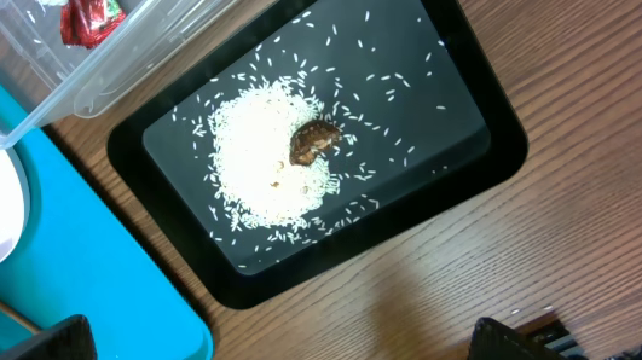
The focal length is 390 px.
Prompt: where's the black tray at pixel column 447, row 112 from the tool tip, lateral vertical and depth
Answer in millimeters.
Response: right by 127, then up by 4, then forward by 226

